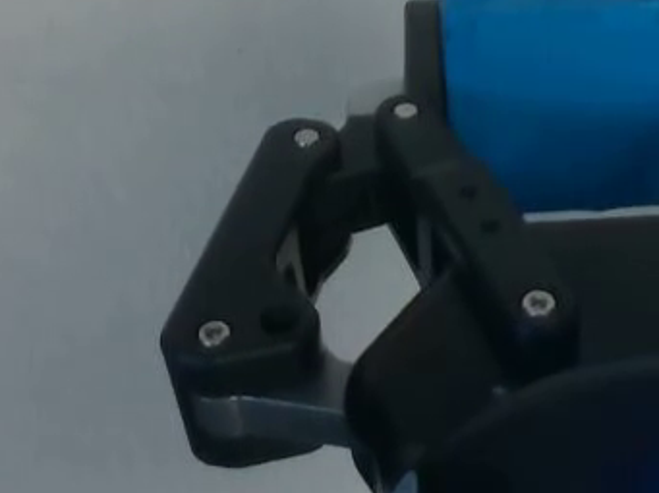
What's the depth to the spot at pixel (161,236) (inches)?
19.0in
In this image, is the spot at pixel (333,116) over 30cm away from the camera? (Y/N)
Y
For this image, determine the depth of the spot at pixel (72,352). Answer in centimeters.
52.2cm
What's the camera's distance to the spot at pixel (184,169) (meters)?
0.464m
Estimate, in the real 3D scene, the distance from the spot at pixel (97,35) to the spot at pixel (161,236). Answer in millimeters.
90mm
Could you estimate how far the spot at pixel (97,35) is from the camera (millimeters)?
432mm
